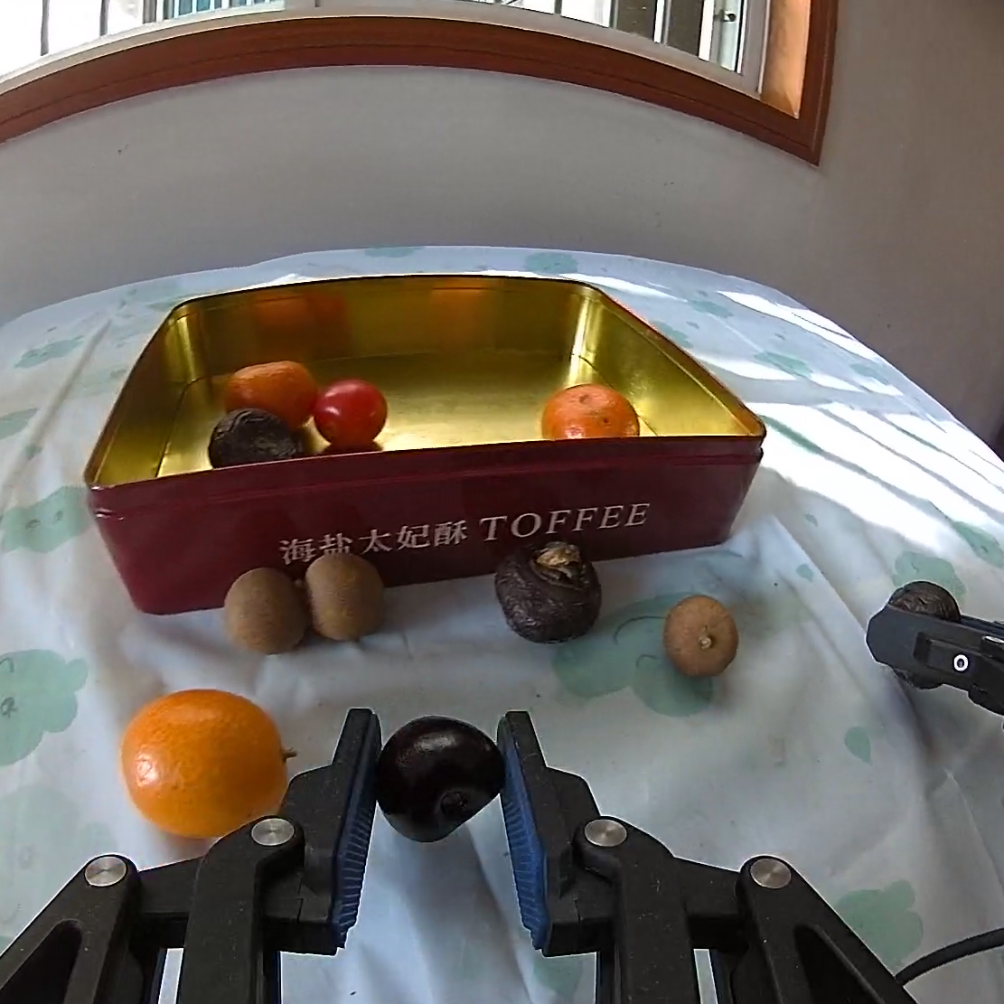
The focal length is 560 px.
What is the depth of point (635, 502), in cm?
17.7
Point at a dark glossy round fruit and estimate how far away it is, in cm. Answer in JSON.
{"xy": [438, 788], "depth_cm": 10.4}
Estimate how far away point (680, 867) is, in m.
0.07
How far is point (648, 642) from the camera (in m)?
0.17
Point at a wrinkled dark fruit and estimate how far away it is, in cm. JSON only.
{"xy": [253, 437], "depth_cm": 19.3}
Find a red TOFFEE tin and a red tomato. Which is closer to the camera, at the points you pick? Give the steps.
Red TOFFEE tin: pixel (434, 530), depth ≈ 16.7 cm
Red tomato: pixel (350, 413), depth ≈ 21.7 cm
Comparison: 16.7 < 21.7
Closer to the camera: red TOFFEE tin
